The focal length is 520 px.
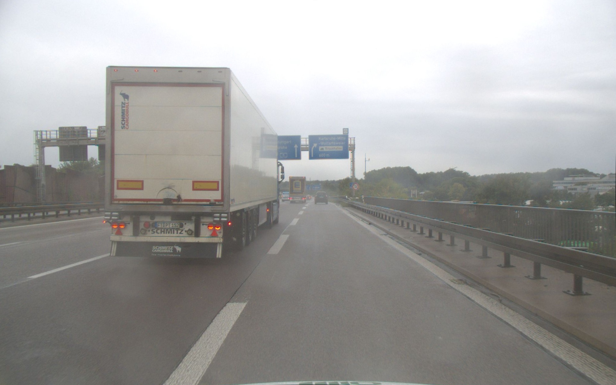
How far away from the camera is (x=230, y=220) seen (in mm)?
9780

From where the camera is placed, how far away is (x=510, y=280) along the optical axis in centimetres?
844

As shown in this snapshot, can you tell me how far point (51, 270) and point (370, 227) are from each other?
49.4ft

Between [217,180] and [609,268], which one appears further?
[217,180]

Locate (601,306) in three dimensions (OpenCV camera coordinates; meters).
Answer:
(3.60, 1.39, 6.47)

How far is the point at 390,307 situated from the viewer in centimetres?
705

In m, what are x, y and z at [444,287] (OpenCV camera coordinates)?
(2.16, 1.54, 8.52)

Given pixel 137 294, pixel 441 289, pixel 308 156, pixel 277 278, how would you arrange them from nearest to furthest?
pixel 137 294 → pixel 441 289 → pixel 277 278 → pixel 308 156

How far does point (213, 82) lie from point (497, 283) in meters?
6.06

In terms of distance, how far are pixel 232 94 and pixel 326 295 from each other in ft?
16.6

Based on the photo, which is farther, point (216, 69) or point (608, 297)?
point (216, 69)

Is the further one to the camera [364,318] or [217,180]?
[217,180]

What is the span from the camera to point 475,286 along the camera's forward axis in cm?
863

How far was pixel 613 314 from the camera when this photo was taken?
598 cm

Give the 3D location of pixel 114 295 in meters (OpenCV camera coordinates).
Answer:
(-2.97, 1.51, 7.73)

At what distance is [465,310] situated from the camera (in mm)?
6824

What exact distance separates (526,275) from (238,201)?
6.32 meters

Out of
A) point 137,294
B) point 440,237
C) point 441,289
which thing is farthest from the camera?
point 440,237

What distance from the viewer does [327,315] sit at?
661 centimetres

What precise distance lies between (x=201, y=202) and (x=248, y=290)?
1.79 m

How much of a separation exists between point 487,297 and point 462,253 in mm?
4335

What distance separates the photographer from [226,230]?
976cm

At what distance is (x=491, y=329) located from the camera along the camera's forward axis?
19.4 feet
